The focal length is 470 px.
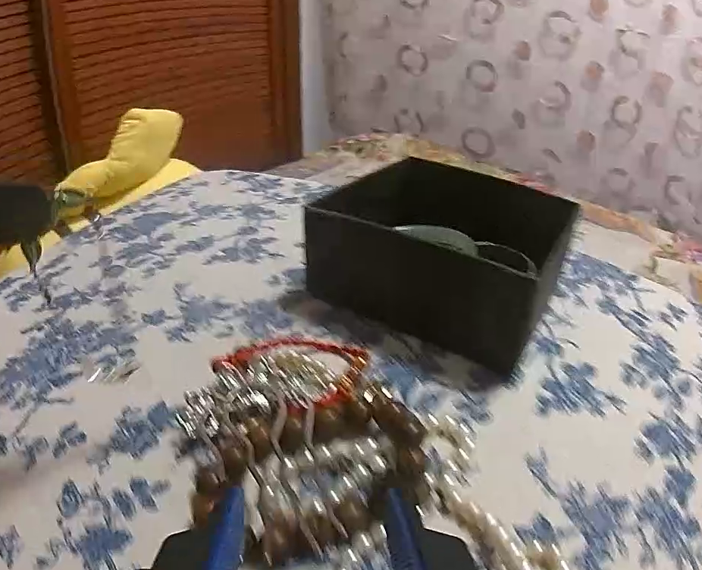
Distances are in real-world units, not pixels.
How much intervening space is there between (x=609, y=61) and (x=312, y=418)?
2.073 m

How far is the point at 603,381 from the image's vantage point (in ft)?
0.725

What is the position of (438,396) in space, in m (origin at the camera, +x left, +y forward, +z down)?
(-0.041, 0.209, 0.051)

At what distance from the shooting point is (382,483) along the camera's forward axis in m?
0.160

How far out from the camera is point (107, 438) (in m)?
0.181

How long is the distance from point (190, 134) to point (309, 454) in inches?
42.52

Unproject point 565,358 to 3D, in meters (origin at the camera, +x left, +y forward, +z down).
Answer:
(-0.119, 0.236, 0.036)

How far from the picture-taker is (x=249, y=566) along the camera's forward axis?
13.6cm

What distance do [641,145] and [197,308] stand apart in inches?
80.95

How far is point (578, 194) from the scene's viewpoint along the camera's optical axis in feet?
6.314

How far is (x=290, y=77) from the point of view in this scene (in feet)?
4.649

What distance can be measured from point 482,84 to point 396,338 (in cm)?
200.4

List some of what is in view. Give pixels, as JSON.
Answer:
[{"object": "thin chain", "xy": [102, 248]}, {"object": "brown slatted wardrobe", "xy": [14, 22]}]

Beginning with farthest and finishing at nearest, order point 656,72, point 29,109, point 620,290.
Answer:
1. point 656,72
2. point 29,109
3. point 620,290

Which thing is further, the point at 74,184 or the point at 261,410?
the point at 74,184

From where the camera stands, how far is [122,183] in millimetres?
637

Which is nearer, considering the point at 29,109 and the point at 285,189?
the point at 285,189

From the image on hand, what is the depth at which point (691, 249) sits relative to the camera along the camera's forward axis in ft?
3.607
